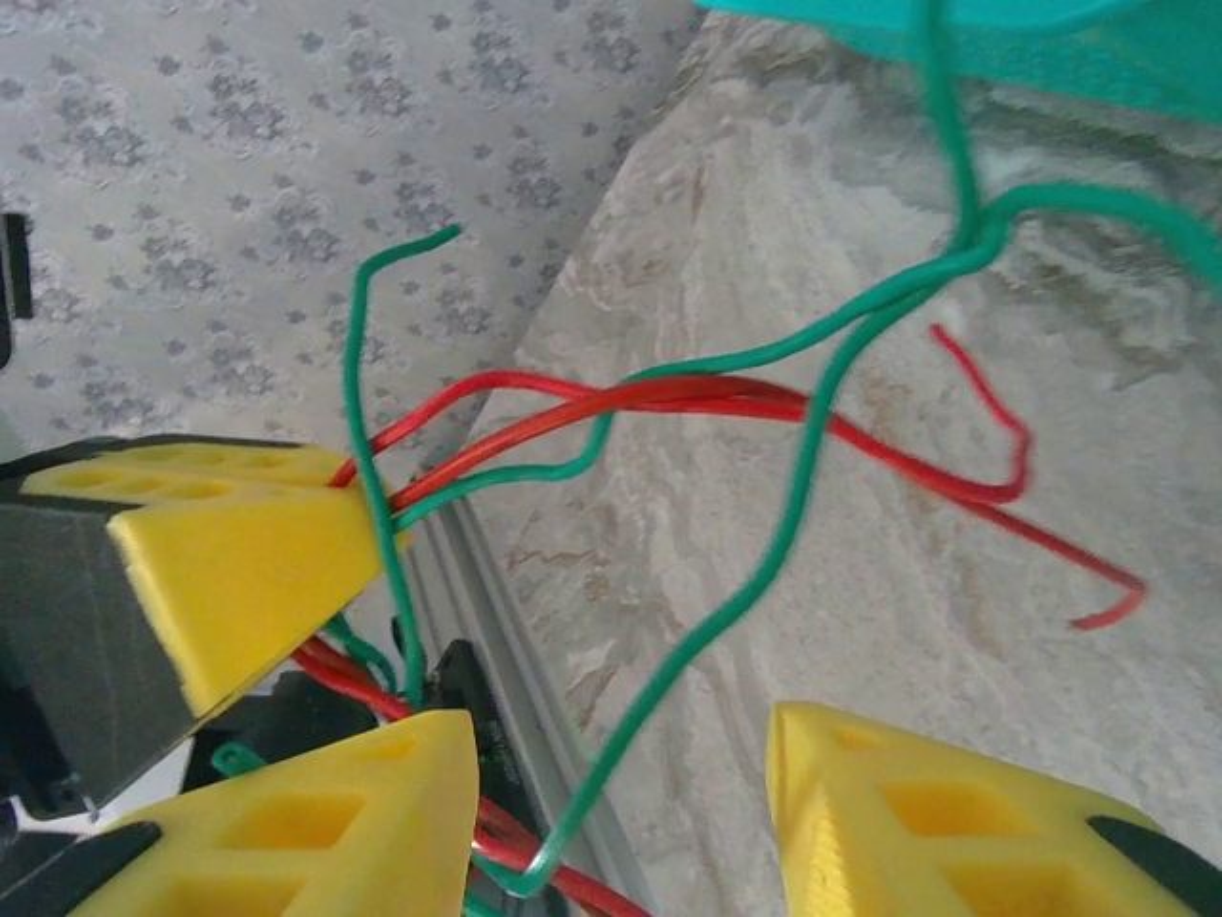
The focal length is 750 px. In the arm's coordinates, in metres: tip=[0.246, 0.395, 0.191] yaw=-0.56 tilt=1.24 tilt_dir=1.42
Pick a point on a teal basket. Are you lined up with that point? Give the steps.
Teal basket: pixel (1127, 52)
Spot straight below the gripper: (1146, 850)
Error right in the image ~ 0.086 m, ignoring height (the point only appears left of the landing spot because of the viewpoint)
Error up in the image ~ 0.175 m
Image right, in the arm's axes = (cos(yaw), sin(yaw)) = (cos(-0.56), sin(-0.56)) = (0.847, -0.531)
Image up, in the arm's axes = (-sin(yaw), cos(yaw)) = (0.531, 0.847)
Move = error right * image right + error up * image up = 0.086 * (0.847, -0.531) + 0.175 * (0.531, 0.847) = (0.166, 0.103) m
Target = tip + move = (0.246, 0.395) + (0.166, 0.103) = (0.412, 0.498) m
Length of the move = sqrt(0.166**2 + 0.103**2) = 0.195 m
Lined up (within 0.02 m)? 0.195 >= 0.02, so no
